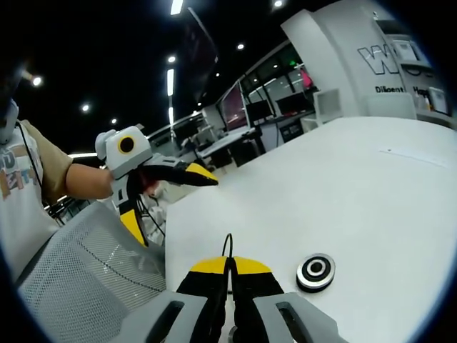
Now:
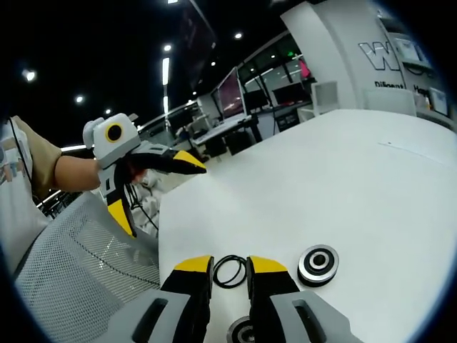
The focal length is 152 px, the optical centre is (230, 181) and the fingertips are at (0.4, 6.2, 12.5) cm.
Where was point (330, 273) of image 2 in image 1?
[326, 280]
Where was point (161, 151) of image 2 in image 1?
[173, 163]
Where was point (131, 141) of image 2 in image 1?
[143, 153]
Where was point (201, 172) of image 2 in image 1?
[213, 184]
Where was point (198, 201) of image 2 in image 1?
[204, 211]
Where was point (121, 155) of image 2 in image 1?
[134, 167]
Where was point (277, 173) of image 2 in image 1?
[280, 184]
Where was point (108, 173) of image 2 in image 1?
[120, 183]
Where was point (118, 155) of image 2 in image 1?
[131, 166]
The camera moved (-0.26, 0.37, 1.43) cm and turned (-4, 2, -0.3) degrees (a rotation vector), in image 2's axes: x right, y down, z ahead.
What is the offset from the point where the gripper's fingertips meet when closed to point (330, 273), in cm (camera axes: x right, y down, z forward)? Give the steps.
Same point in image 1: (326, 280)
Lens distortion: too large to triangulate
Estimated depth ≈ 9.6 cm
Right of the camera ≈ 9.0 cm
Down from the camera ≈ 8.3 cm
From the fingertips = (right, down, depth) - fingertips = (9.0, 8.3, 9.6) - (0.4, 6.2, 12.5) = (8.6, 2.1, -2.9) cm
Between the fingers? no
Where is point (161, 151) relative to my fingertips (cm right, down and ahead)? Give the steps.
Same point in image 1: (173, 163)
Lens distortion: small
Corrected for the turn = (173, 163) rotated by (4, -2, 0.3) degrees = (166, 151)
Shift in x = 166 - 161 = 5 px, too small to triangulate
Estimated depth ≈ 20.3 cm
Right of the camera ≈ -10.2 cm
Down from the camera ≈ -4.5 cm
From the fingertips = (right, down, depth) - fingertips = (-10.2, -4.5, 20.3) - (0.4, 6.2, 12.5) = (-10.6, -10.7, 7.8) cm
Between the fingers? no
